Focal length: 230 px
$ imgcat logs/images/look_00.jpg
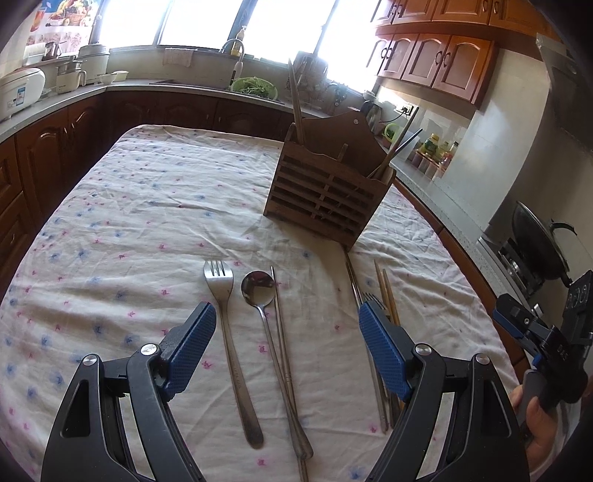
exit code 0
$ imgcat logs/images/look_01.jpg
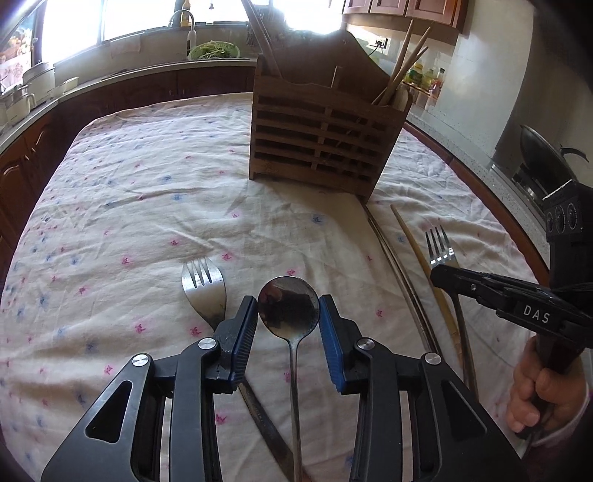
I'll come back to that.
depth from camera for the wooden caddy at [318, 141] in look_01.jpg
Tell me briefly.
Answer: Depth: 8.2 in.
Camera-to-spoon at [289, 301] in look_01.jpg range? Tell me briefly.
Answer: Approximately 4.8 in.
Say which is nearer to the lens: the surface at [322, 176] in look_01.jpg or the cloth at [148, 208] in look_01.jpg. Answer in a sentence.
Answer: The cloth at [148, 208] in look_01.jpg is nearer the lens.
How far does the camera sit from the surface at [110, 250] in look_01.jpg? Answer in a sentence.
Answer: The camera is 6.1 in from the surface at [110, 250] in look_01.jpg.
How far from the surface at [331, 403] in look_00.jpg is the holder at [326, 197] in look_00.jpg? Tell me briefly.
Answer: approx 9.6 in
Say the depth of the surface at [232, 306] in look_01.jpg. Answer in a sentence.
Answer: That's 5.9 in.
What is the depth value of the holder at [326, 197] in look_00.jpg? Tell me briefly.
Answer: Looks like 11.8 in.
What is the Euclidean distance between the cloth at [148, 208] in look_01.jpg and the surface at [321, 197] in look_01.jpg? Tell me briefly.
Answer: ~7.1 in
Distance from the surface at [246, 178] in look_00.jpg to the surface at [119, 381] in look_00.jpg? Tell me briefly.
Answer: approx 15.1 in
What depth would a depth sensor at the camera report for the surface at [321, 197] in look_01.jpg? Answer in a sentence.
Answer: Its depth is about 9.6 in.
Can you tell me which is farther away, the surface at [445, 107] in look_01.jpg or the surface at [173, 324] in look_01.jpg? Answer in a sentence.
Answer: The farther one is the surface at [445, 107] in look_01.jpg.
